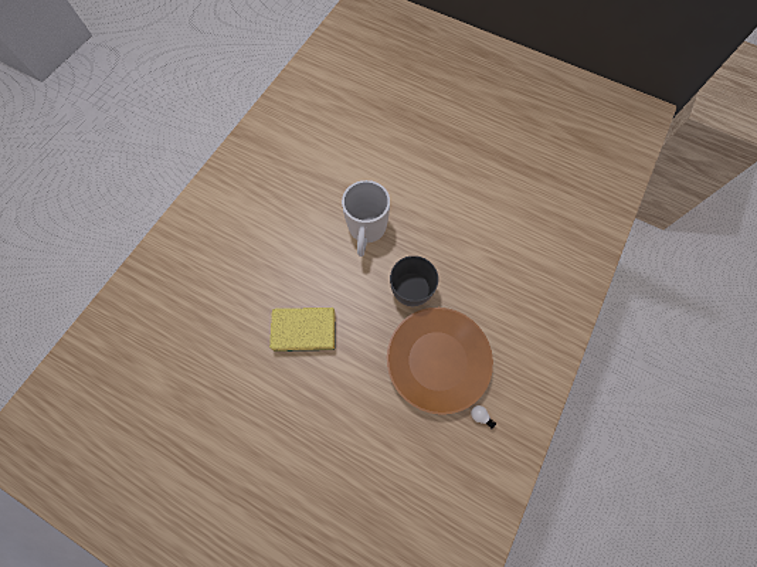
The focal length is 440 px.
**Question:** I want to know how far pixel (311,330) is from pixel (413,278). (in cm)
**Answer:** 18.6 cm.

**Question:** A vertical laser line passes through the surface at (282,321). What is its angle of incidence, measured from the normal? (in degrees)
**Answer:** 0 degrees.

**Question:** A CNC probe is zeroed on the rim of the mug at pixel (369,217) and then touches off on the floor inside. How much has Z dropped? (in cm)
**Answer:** 8.3 cm.

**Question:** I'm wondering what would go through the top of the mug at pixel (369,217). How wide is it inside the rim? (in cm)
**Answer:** 6.8 cm.

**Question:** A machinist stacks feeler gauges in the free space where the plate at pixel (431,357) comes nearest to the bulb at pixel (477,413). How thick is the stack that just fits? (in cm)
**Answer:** 0.9 cm.

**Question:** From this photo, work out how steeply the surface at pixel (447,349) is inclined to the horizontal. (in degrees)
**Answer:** 0 degrees.

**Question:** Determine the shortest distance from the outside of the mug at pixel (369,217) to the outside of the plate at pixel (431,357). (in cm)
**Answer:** 12.1 cm.

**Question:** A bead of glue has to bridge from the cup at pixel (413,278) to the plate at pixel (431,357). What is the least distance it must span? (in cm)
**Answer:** 0.7 cm.

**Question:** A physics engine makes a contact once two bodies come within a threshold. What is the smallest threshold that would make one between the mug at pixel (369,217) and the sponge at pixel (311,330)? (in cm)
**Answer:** 9.2 cm.

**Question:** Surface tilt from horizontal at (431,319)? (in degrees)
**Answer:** 35 degrees.

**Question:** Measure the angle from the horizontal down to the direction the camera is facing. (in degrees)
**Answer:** 71 degrees.

